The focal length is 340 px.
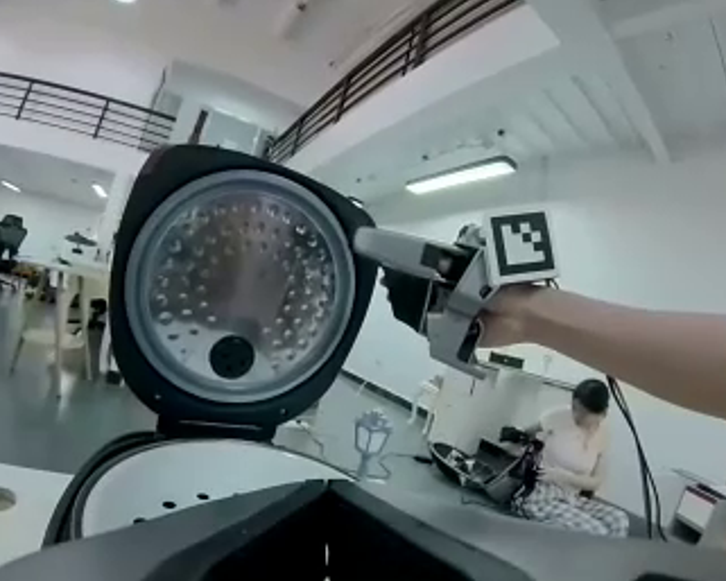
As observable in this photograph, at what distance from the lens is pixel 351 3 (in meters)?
5.295

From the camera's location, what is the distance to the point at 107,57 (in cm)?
463.1

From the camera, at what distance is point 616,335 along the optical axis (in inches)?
10.95

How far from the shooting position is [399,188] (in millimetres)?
4428

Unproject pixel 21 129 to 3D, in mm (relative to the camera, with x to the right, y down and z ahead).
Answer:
(-5694, -2919, 3911)

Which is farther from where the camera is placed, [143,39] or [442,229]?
[143,39]

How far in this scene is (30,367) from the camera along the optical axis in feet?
5.518

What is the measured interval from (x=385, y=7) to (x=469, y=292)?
23.472 ft

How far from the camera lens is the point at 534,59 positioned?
5.363ft

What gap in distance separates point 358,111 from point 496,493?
336.9 cm

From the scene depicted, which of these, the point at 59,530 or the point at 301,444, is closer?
the point at 59,530

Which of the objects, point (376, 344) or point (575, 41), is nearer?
point (575, 41)

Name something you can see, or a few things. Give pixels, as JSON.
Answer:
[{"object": "lid", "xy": [231, 281]}]

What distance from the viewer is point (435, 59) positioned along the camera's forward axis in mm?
2330

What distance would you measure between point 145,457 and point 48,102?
24.571ft

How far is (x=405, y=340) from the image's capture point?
3.861 meters

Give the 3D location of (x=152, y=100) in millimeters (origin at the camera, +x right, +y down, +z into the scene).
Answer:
(-3836, -3675, 5304)

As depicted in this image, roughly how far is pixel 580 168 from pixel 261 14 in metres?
6.850
